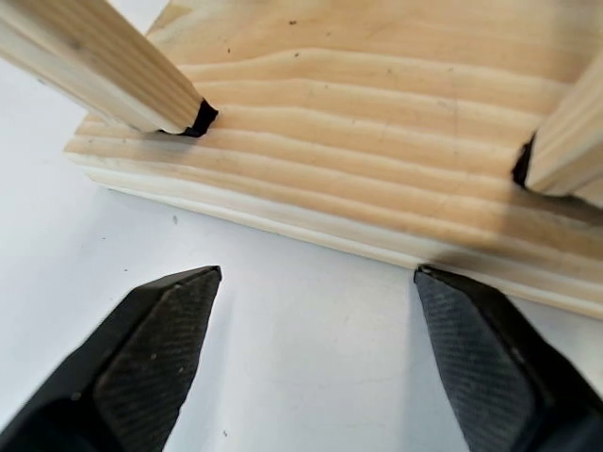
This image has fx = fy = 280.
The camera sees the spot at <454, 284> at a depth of 7.1 cm.
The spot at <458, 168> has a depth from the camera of 8.3 cm.
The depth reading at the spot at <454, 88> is 9.1 cm.
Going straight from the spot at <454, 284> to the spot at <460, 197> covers 2.6 cm.
